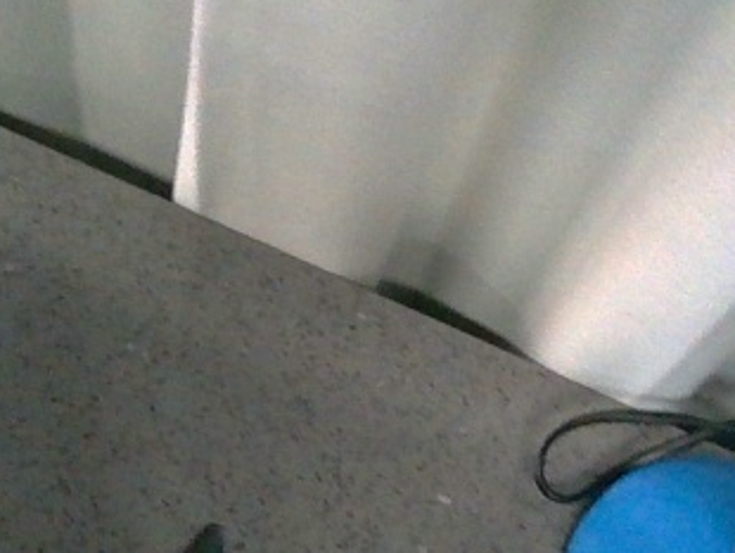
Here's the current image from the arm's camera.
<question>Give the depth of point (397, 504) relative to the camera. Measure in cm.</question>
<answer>Estimated at 35.4 cm.</answer>
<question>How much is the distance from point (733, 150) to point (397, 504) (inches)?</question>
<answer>The distance is about 6.9 in.</answer>
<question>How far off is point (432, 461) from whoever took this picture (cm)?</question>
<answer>The camera is 36.6 cm from point (432, 461).</answer>
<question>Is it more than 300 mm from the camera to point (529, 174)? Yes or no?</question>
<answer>Yes</answer>
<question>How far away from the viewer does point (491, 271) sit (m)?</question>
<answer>The depth is 0.422 m.</answer>
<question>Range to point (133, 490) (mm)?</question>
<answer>Approximately 335 mm.</answer>
